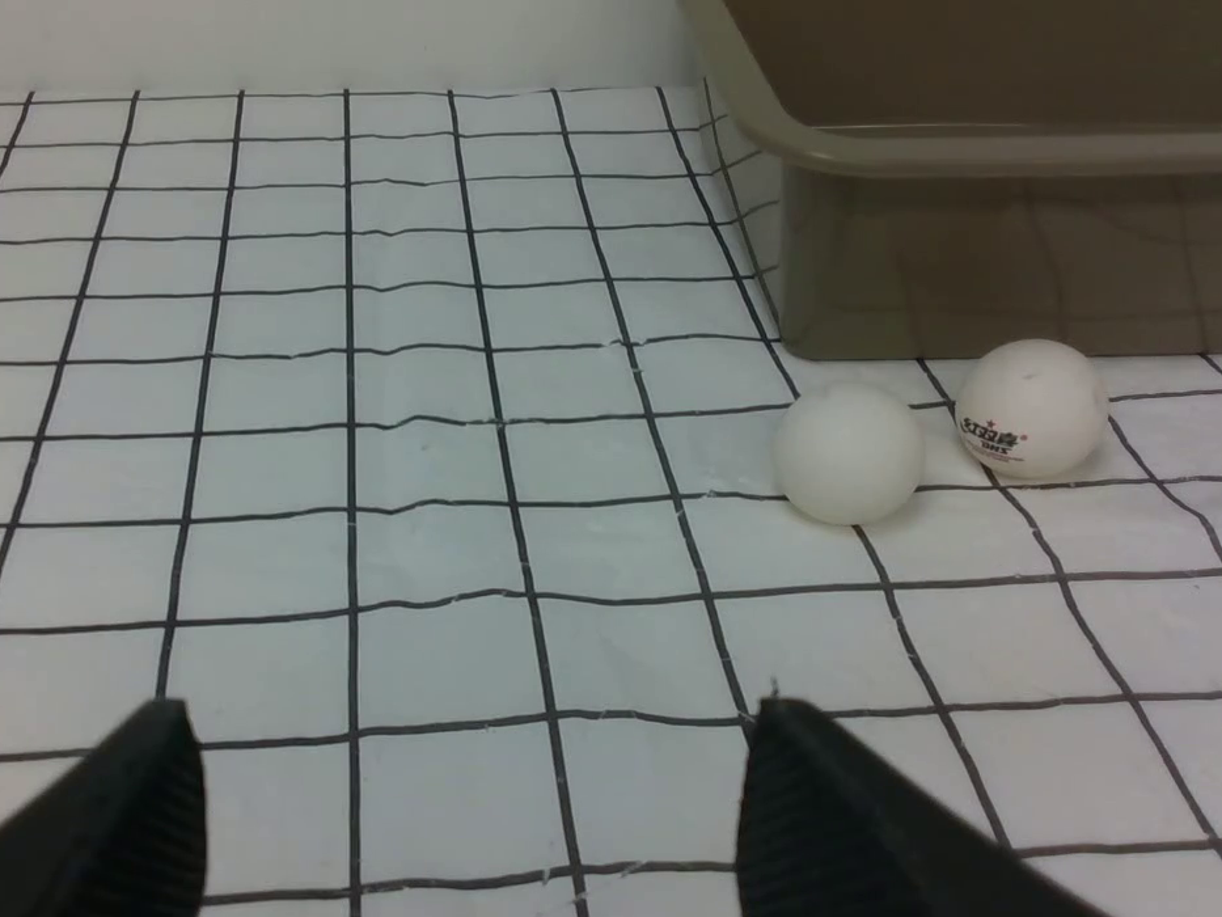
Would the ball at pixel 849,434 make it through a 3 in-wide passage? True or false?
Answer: true
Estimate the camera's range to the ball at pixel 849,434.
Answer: 12.7 in
